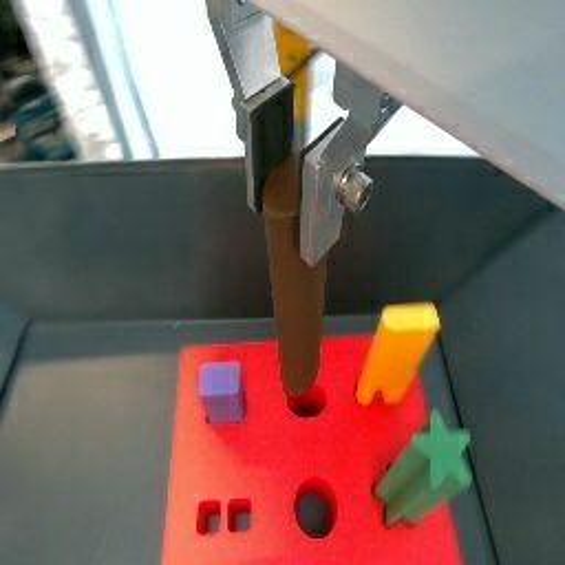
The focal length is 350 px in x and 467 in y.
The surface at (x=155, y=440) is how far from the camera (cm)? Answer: 35.3 centimeters.
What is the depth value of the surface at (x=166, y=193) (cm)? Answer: 33.7 centimeters.
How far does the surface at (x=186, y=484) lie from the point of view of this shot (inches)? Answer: 11.3 inches.
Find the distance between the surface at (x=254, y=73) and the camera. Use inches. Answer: 5.2 inches.
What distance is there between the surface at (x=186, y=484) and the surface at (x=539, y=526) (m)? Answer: 0.297 meters.
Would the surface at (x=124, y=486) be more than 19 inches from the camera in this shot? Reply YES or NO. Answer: NO.
